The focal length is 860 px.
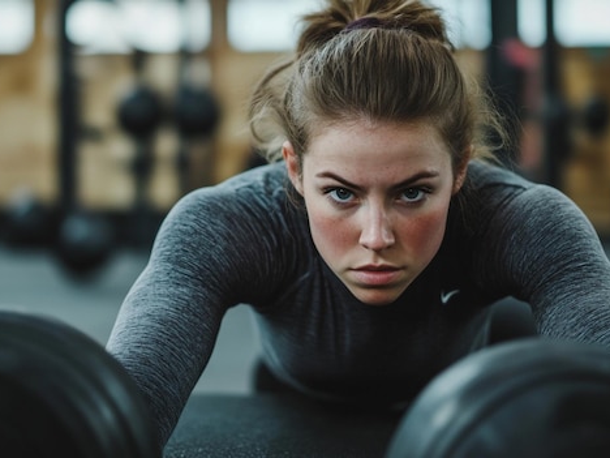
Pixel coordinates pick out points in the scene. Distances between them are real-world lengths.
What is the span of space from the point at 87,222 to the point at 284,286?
2.54 metres

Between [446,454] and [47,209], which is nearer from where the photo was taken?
[446,454]

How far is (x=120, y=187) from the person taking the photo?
5918mm

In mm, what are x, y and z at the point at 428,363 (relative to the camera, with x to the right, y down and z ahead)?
(149, 162, 1046)

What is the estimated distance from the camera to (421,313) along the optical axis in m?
0.98

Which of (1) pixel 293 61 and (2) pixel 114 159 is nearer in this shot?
(1) pixel 293 61

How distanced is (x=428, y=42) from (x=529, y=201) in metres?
0.20

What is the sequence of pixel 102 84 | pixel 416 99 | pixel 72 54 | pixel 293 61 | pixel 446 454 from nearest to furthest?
1. pixel 446 454
2. pixel 416 99
3. pixel 293 61
4. pixel 72 54
5. pixel 102 84

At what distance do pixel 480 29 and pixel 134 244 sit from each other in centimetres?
218

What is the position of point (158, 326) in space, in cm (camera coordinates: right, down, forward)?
(-13, 9, 78)

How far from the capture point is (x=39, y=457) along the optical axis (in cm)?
56

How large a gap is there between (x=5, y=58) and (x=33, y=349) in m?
5.89

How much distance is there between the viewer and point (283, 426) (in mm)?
1072

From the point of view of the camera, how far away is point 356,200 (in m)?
0.77

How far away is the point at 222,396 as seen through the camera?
1304 millimetres

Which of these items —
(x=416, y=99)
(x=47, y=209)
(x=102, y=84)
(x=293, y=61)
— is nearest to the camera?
(x=416, y=99)

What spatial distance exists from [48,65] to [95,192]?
0.95 m

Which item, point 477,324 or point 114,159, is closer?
point 477,324

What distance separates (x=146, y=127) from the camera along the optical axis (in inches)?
153

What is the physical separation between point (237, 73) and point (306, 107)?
520 cm

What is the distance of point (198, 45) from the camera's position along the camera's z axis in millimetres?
5405

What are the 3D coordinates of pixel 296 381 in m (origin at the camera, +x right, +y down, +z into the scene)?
(-0.01, 0.21, 1.18)

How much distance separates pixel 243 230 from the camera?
0.90 m
